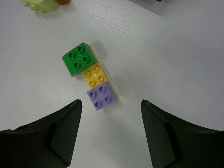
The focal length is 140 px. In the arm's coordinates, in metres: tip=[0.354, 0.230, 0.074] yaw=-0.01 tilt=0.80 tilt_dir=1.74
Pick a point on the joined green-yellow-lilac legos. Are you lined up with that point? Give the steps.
Joined green-yellow-lilac legos: pixel (92, 75)
Spot straight below the gripper: (119, 93)
Offset right in the picture ~ -0.041 m
Offset up in the picture ~ 0.029 m
Picture right, in the arm's axes = (cos(yaw), sin(yaw)) = (cos(-0.01), sin(-0.01)) = (1.000, -0.010)
Picture up, in the arm's axes = (-sin(yaw), cos(yaw)) = (0.010, 1.000)
Move = offset right * picture right + offset up * picture up = -0.041 * (1.000, -0.010) + 0.029 * (0.010, 1.000) = (-0.041, 0.029) m
Target = tip + move = (0.354, 0.230) + (-0.041, 0.029) = (0.313, 0.259) m
Length of the move = sqrt((-0.041)**2 + 0.029**2) = 0.050 m
Lined up (within 0.02 m)? 0.050 >= 0.02, so no
